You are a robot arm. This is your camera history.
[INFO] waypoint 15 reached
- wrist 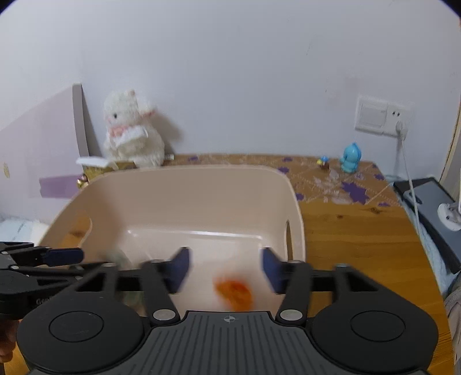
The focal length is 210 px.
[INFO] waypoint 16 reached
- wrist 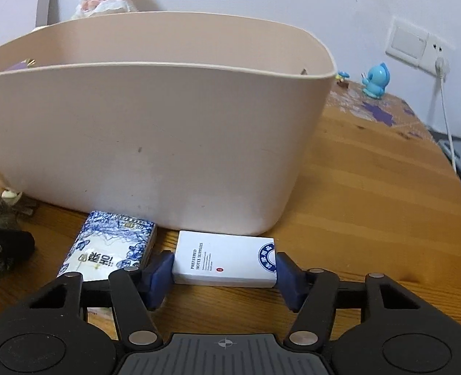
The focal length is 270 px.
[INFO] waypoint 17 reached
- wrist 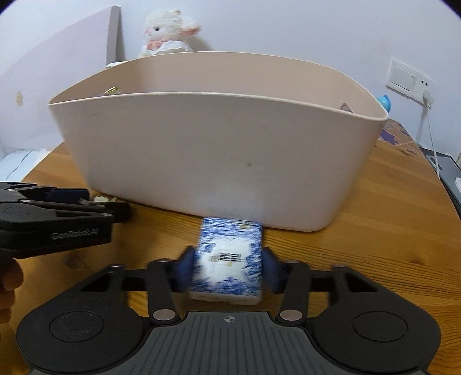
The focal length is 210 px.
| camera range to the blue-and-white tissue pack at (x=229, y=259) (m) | 0.130 |
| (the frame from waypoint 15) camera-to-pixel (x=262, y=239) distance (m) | 0.307 |
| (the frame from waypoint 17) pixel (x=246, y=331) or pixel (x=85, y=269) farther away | pixel (x=85, y=269) |
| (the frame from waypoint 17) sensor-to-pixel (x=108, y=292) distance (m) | 0.063 |
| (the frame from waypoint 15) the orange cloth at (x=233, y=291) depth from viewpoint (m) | 0.246 |
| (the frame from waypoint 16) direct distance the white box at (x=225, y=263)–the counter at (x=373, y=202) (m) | 0.162 |
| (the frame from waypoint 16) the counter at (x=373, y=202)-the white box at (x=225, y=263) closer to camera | white box |
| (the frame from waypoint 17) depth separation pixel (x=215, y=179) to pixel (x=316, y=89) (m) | 0.097 |
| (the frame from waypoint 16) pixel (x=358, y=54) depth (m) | 0.466 |
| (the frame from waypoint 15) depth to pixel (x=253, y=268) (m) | 0.276 |
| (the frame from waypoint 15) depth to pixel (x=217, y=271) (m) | 0.278 |
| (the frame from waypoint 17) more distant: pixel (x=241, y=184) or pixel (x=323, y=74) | pixel (x=323, y=74) |
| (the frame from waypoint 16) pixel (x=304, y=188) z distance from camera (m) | 0.227 |
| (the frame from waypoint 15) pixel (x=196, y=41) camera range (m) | 0.390 |
